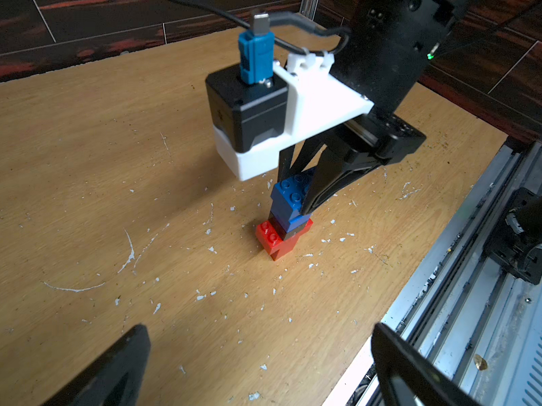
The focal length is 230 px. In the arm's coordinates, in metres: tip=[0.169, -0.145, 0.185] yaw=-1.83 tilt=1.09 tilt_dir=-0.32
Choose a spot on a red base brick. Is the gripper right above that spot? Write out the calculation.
Red base brick: pixel (268, 234)
Where the gripper would land: (233, 359)
Gap right in the image ≈ 0.033 m
Gap up in the image ≈ 0.110 m
Image right, in the arm's axes = (cos(yaw), sin(yaw)) = (cos(-1.83), sin(-1.83)) = (-0.256, -0.967)
Image up, in the arm's axes = (-sin(yaw), cos(yaw)) = (0.967, -0.256)
Move = gap right × image right + gap up × image up = 0.033 × (-0.256, -0.967) + 0.110 × (0.967, -0.256) = (0.098, -0.060) m
New position = tip + move = (0.169, -0.145) + (0.098, -0.060) = (0.267, -0.205) m
Distance to move = √(0.098² + (-0.060)²) = 0.115 m
Lined up (within 0.02 m)? 0.115 ≥ 0.02, so no
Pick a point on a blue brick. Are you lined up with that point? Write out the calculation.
Blue brick: pixel (290, 197)
Where the gripper would land: (233, 359)
Gap right in the image ≈ 0.041 m
Gap up in the image ≈ 0.113 m
Image right, in the arm's axes = (cos(yaw), sin(yaw)) = (cos(-1.83), sin(-1.83)) = (-0.256, -0.967)
Image up, in the arm's axes = (-sin(yaw), cos(yaw)) = (0.967, -0.256)
Move = gap right × image right + gap up × image up = 0.041 × (-0.256, -0.967) + 0.113 × (0.967, -0.256) = (0.099, -0.069) m
New position = tip + move = (0.169, -0.145) + (0.099, -0.069) = (0.268, -0.214) m
Distance to move = √(0.099² + (-0.069)²) = 0.121 m
Lined up (within 0.02 m)? 0.121 ≥ 0.02, so no
